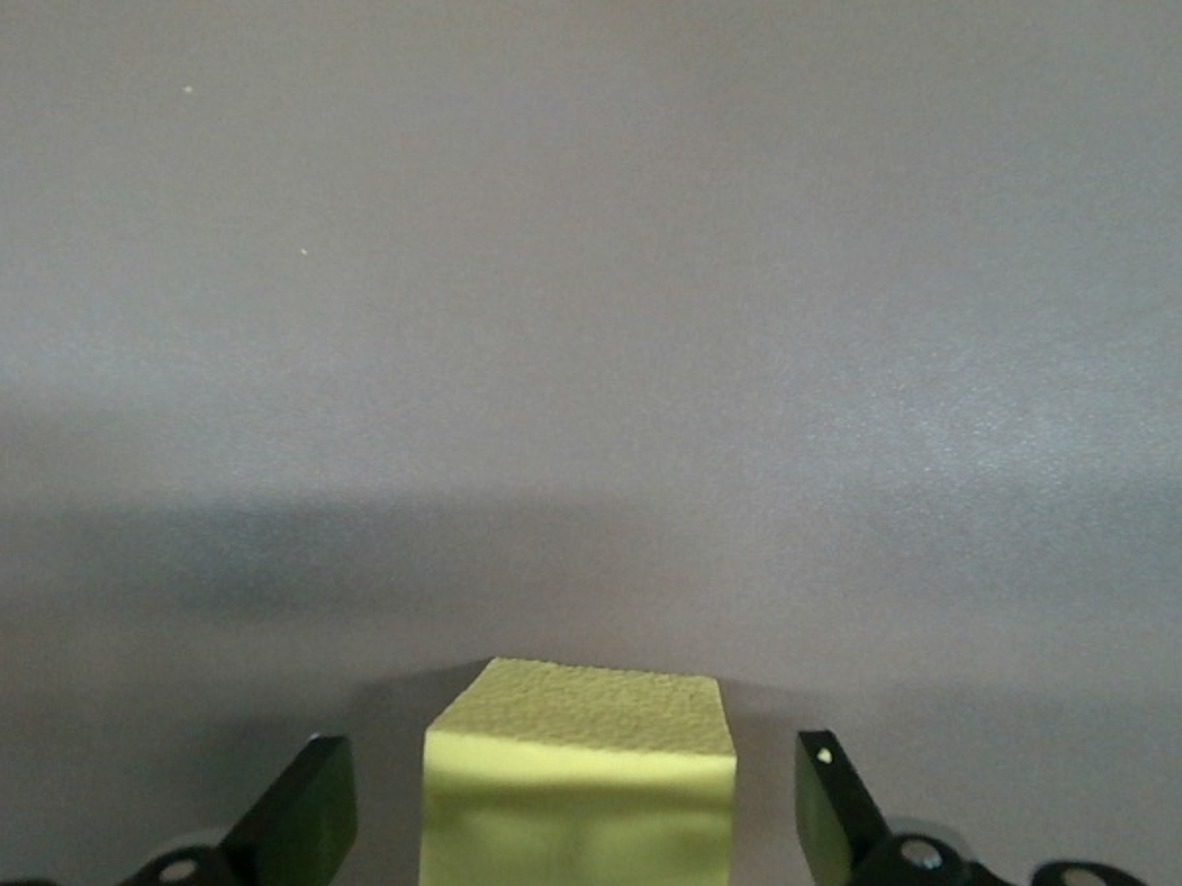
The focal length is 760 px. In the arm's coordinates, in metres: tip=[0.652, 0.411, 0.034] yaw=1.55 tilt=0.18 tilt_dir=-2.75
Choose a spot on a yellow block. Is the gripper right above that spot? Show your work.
Yellow block: at (580, 782)
Where the gripper would land: (577, 743)
Offset right in the image ≈ 0.003 m
Offset up in the image ≈ -0.001 m
Image right, in the arm's axes = (cos(yaw), sin(yaw)) = (cos(1.55), sin(1.55)) = (0.021, 1.000)
Image up, in the arm's axes = (-sin(yaw), cos(yaw)) = (-1.000, 0.021)
Move = offset right × image right + offset up × image up = 0.003 × (0.021, 1.000) + (-0.001) × (-1.000, 0.021) = (0.001, 0.003) m
New position = tip + move = (0.652, 0.411) + (0.001, 0.003) = (0.653, 0.414) m
Length of the move = √(0.001² + 0.003²) = 0.003 m
Lined up (within 0.02 m)? 0.003 < 0.02, so yes
